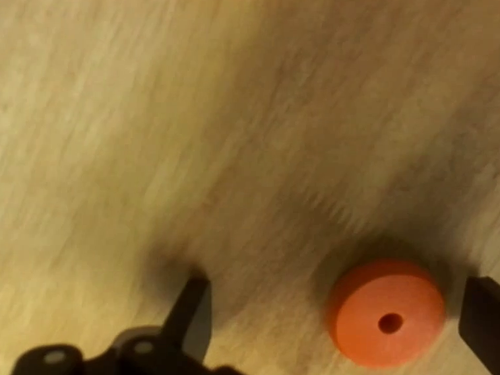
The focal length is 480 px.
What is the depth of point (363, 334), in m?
0.148
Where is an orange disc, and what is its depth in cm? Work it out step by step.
Position in the image: (385, 302)
Endpoints: (332, 339), (436, 287)
Apparent size = √((436 − 332)² + (339 − 287)²) = 116 px
Real size ≈ 3.5 cm
Depth = focal length × real size ÷ apparent size = 480 × 3.5 ÷ 116 = 14.5 cm
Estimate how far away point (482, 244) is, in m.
0.154
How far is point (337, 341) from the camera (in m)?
0.150
